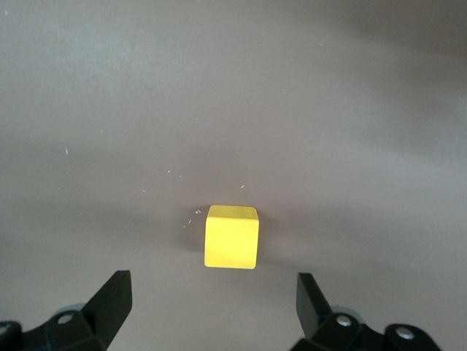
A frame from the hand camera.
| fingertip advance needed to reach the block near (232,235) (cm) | 10 |
